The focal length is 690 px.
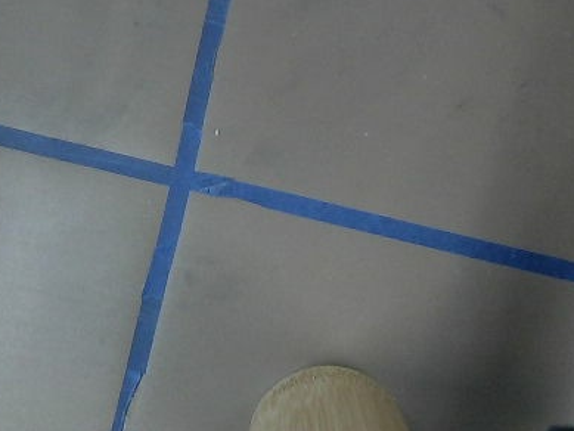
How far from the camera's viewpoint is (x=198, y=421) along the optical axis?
1.165ft

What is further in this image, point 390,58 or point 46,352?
point 46,352

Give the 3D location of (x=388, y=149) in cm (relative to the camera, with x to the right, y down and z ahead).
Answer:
(5.0, -3.2, 33.4)

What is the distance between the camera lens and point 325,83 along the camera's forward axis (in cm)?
33.0

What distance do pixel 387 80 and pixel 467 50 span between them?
40 mm

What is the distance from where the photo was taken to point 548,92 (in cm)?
33.0

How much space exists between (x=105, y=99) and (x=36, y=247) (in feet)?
0.267

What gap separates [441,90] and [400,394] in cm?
15.4

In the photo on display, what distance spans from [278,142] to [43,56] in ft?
0.394

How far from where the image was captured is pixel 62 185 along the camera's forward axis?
0.338m

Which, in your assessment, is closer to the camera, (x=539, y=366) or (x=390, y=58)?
(x=390, y=58)

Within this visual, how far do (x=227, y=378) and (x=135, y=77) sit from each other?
0.516 feet

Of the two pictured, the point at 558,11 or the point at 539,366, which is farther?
the point at 539,366

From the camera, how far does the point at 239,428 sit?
1.166ft

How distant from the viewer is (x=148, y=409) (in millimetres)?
354

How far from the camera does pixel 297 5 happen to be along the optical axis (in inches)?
12.78

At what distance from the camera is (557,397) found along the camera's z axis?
352 mm

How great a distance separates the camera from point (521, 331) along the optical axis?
0.347 m

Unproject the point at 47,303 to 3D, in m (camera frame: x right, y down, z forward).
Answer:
(-0.120, 0.044, 0.346)

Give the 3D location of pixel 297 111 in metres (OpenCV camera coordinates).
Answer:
(0.005, -0.051, 0.332)

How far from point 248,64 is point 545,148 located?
150mm
